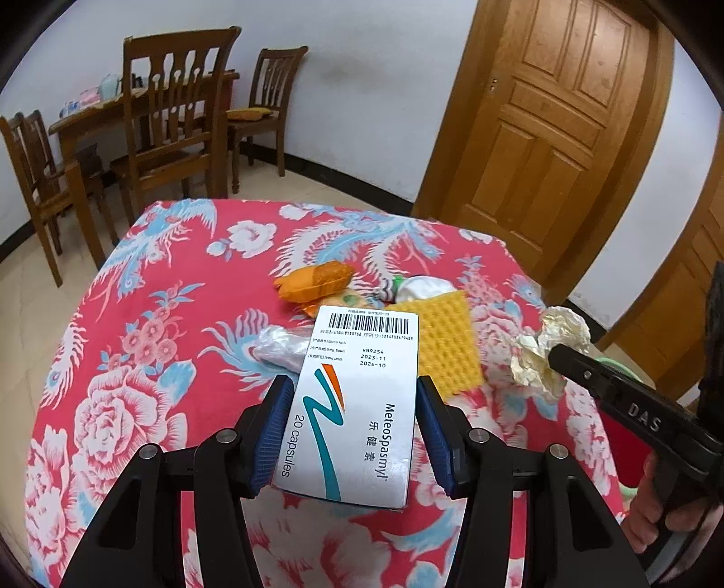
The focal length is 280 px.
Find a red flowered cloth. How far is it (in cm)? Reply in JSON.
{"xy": [136, 362], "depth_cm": 17.0}
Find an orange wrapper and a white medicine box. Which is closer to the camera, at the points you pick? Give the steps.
Orange wrapper: pixel (317, 281), depth ≈ 20.7 cm
White medicine box: pixel (362, 407), depth ≈ 10.4 cm
Compare the depths: 10.4 < 20.7
Closer: white medicine box
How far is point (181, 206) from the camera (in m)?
0.32
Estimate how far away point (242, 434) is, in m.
0.08
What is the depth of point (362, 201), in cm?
162.1
